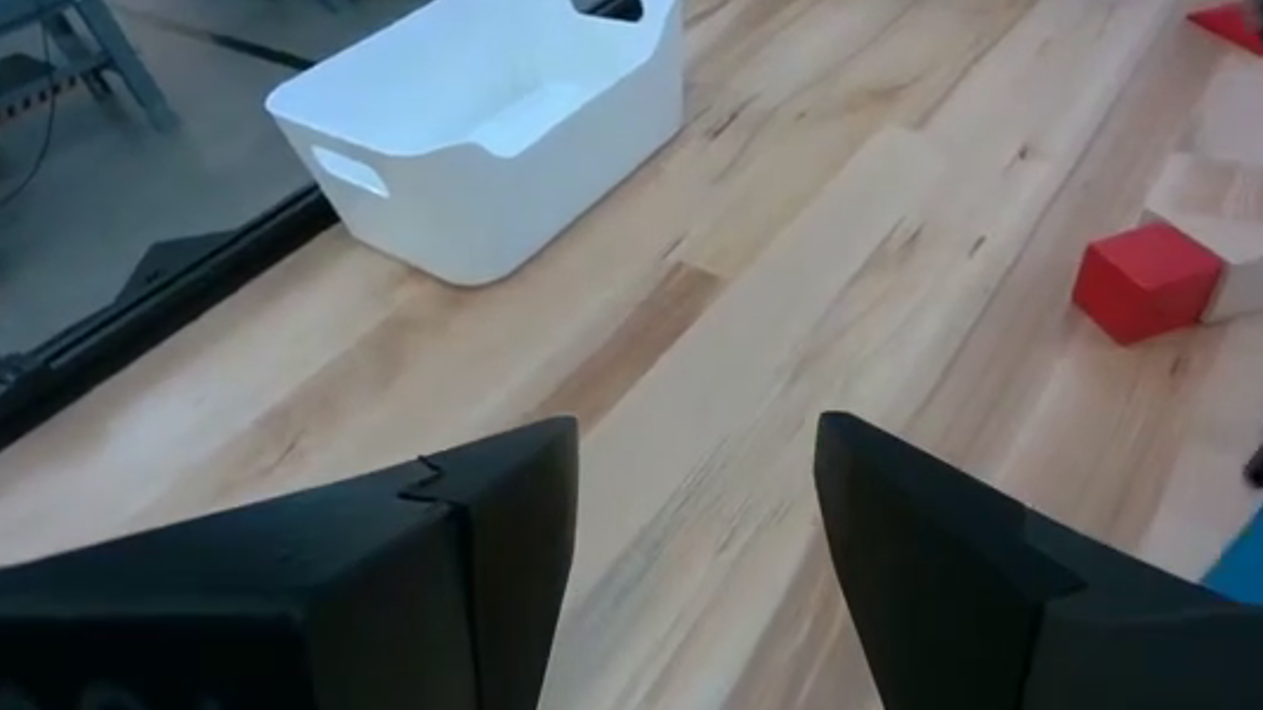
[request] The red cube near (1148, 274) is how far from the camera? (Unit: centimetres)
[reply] It's 26.9 centimetres away.
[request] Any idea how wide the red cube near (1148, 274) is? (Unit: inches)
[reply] Maybe 1.8 inches.
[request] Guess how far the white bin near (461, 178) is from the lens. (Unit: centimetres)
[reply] The white bin near (461, 178) sits about 33.2 centimetres away.
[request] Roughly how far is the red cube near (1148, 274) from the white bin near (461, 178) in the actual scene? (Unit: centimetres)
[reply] About 26.8 centimetres.
